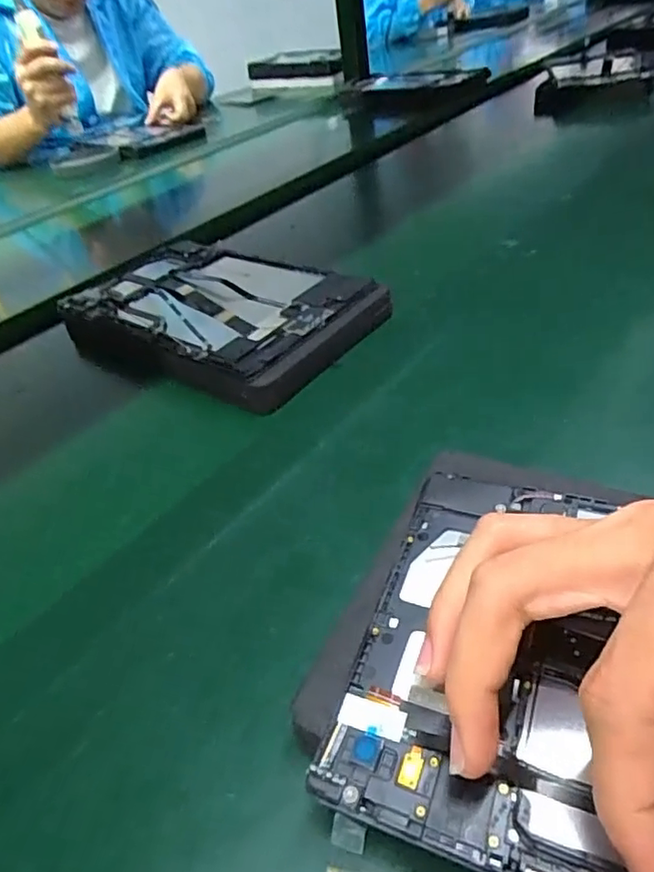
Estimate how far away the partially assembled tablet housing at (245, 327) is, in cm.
48.8
